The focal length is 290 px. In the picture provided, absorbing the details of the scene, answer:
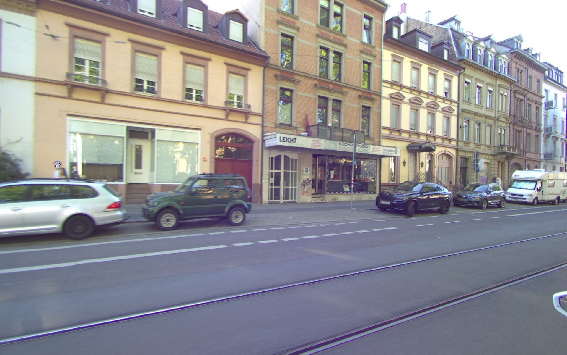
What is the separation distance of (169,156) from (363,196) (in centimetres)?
1414

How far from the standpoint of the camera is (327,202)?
694 inches

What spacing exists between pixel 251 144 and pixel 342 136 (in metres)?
6.67

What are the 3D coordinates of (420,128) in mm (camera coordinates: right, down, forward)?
(12017, -4391, 25878)

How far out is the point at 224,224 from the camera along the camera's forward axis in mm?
9748

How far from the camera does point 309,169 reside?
19385 mm

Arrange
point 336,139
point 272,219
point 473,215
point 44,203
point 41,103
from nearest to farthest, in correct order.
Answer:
1. point 44,203
2. point 272,219
3. point 41,103
4. point 473,215
5. point 336,139

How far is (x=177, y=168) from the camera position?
49.1 feet

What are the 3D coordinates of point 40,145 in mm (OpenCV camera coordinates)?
(-10135, -1353, 11997)

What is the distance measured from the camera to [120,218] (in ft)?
26.6

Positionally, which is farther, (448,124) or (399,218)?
(448,124)

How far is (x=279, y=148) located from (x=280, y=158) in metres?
0.79

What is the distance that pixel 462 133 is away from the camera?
2964cm

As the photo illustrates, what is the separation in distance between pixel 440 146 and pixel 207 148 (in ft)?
73.2

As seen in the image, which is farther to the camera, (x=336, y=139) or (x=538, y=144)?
(x=538, y=144)

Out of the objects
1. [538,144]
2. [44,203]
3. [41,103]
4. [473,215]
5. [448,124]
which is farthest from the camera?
[538,144]

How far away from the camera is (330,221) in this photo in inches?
442

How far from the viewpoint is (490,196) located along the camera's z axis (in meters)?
20.0

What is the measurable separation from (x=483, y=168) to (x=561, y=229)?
2667cm

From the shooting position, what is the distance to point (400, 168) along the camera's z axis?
24.5 meters

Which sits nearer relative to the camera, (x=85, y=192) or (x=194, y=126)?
(x=85, y=192)

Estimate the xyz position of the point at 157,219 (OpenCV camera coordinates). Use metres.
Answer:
(-3.84, 1.13, 8.73)

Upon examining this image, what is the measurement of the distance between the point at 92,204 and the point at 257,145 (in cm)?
1053
